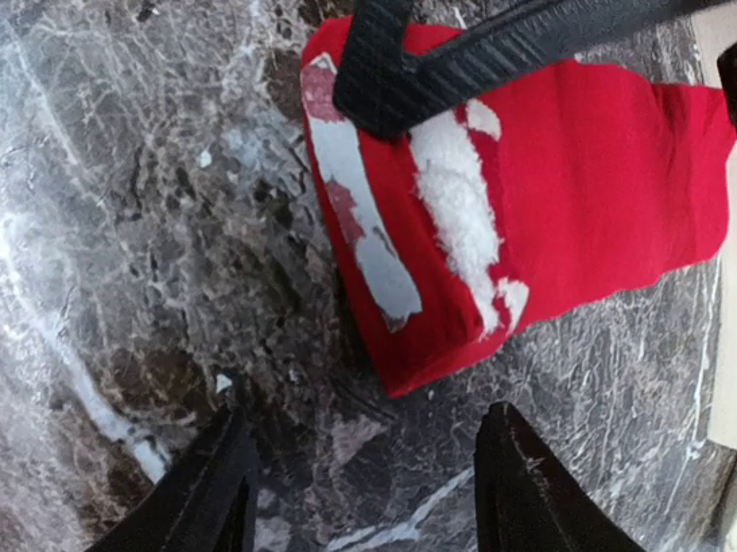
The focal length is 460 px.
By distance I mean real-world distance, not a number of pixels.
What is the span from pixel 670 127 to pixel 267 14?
0.510 feet

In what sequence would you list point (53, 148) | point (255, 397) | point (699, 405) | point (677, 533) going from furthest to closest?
point (677, 533), point (699, 405), point (255, 397), point (53, 148)

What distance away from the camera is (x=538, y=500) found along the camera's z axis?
5.1 cm

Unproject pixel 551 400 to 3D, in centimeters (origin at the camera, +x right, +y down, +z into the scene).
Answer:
(6.2, 4.3, 14.6)

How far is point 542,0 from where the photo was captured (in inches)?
2.76

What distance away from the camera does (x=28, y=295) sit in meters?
0.074

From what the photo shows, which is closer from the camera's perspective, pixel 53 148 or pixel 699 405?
pixel 53 148

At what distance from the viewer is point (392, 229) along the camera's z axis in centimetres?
9.0

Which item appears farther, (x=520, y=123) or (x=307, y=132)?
(x=520, y=123)

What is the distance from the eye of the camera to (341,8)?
0.315ft

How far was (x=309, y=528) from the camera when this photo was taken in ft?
0.359

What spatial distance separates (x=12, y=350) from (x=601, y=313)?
17.5 cm

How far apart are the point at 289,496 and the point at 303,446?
1.5 centimetres

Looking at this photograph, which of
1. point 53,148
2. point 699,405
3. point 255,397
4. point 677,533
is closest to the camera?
point 53,148

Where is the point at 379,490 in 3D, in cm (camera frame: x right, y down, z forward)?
(0.3, 5.9, 11.8)

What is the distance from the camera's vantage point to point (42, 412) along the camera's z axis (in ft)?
0.254

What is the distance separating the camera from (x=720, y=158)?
169 mm

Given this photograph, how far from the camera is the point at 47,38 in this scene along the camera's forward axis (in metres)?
0.069

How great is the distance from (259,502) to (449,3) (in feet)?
0.455

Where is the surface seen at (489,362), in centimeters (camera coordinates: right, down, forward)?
(3.5, 2.5, 12.9)

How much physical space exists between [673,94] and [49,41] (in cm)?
21.0

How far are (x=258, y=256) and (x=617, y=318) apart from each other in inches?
5.33

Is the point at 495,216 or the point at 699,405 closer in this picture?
the point at 495,216
